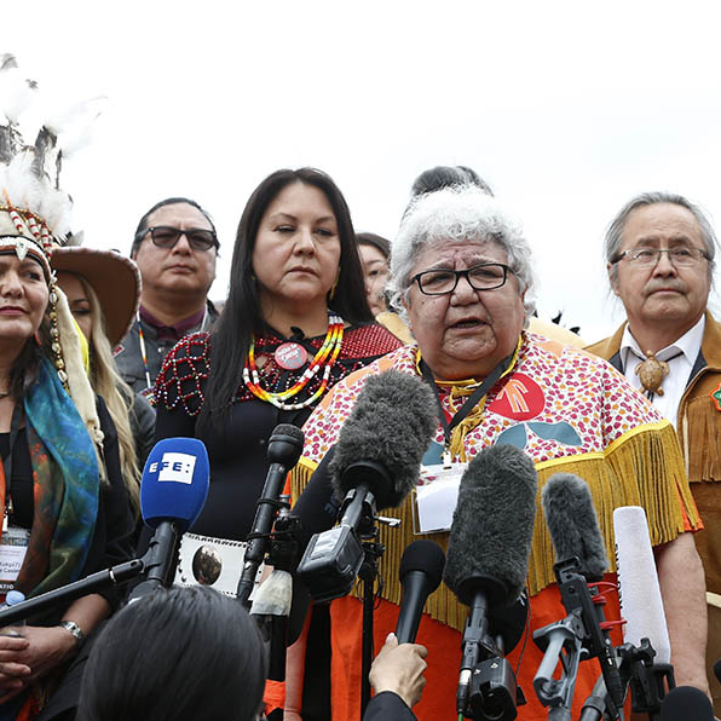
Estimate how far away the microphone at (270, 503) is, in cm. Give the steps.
Edge pixels: (287, 423), (249, 604)
Physical size parallel to the image plane ≈ 38.2 cm
Size in pixels = √((287 − 249)² + (604 − 423)²) = 185 px
Focal length ≈ 1170 px
Depth = focal length × physical size ÷ size in pixels = 1170 × 38.2 ÷ 185 = 241.6 cm
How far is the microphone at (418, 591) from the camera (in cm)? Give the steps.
Edge pixels: (427, 540), (408, 643)
Physical size parallel to the image plane ≈ 21.4 cm
Size in pixels = √((427 − 408)² + (643 − 540)²) = 105 px
Depth = focal length × physical size ÷ size in pixels = 1170 × 21.4 ÷ 105 = 238.5 cm
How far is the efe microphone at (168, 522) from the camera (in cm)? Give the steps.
Edge pixels: (178, 437), (165, 586)
Physical size parallel to the image plane ≈ 31.1 cm
Size in pixels = √((178 − 165)² + (586 − 437)²) = 150 px
Depth = focal length × physical size ÷ size in pixels = 1170 × 31.1 ÷ 150 = 242.6 cm
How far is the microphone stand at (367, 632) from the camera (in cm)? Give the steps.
Edge pixels: (377, 536), (363, 716)
Physical size parallel to the image plane ≈ 37.6 cm
Size in pixels = √((377 − 363)² + (716 − 536)²) = 181 px
Depth = focal length × physical size ÷ size in pixels = 1170 × 37.6 ÷ 181 = 243.0 cm
